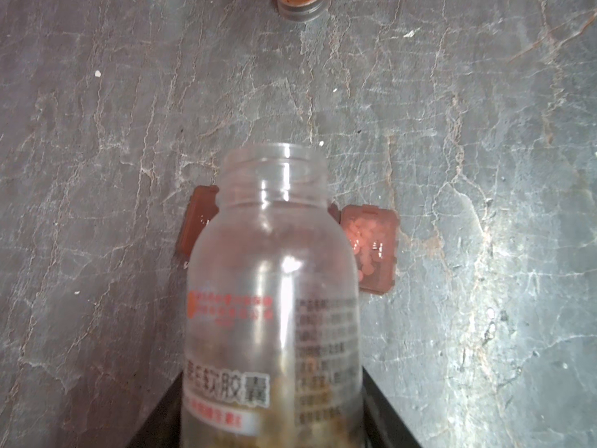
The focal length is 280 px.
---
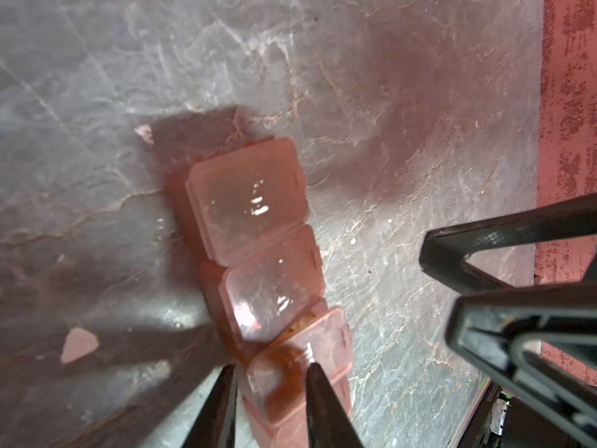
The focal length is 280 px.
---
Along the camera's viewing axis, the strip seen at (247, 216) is 8.1 cm out.
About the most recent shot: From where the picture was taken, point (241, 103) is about 10.3 cm away.
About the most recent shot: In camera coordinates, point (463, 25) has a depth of 24.1 cm.
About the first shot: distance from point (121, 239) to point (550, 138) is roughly 26.8 cm
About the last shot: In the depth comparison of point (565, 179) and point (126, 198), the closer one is point (126, 198).
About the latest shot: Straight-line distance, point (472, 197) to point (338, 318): 23.3 cm.
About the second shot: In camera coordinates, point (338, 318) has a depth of 11.0 cm.
